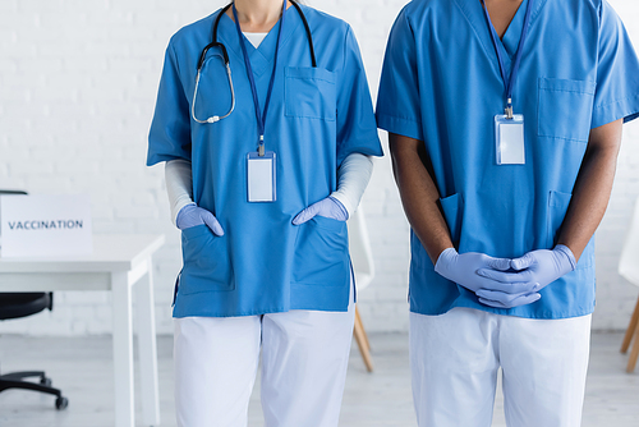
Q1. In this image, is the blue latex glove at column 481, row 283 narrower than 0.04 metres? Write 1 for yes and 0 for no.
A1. 0

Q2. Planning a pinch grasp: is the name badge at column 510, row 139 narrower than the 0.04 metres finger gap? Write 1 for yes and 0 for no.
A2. 0

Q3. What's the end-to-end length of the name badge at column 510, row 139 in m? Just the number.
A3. 0.1

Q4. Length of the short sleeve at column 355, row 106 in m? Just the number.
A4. 0.3

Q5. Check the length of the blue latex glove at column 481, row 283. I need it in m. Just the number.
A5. 0.2

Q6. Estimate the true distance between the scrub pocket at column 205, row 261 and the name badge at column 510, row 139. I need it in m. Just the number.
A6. 0.7

